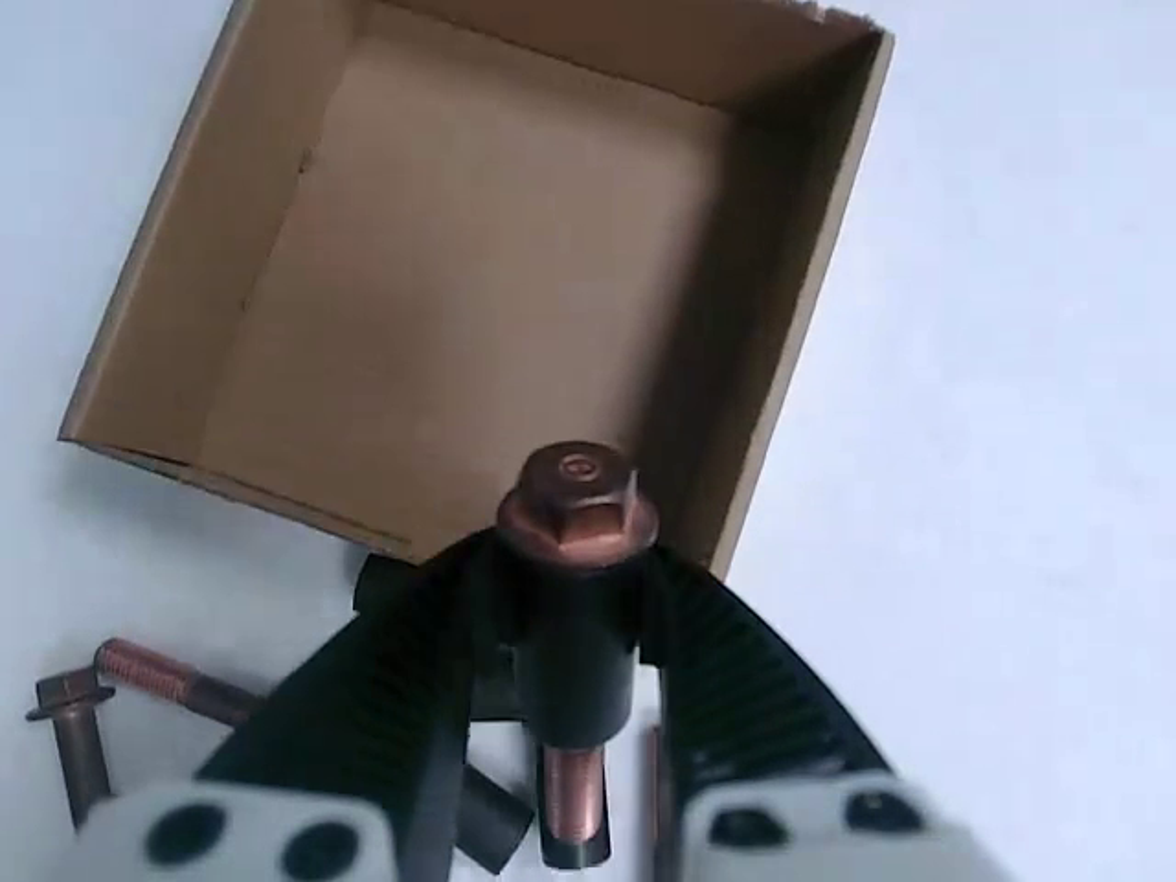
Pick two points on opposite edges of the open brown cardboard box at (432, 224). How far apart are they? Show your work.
Actual span ≈ 15.1 cm
Edges: (174, 141), (801, 343)
Span in pixels = sqrt((801 - 174)^2 + (343 - 141)^2) = 659 px
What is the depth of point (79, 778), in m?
0.212
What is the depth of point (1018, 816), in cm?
21.9
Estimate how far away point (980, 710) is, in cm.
22.3
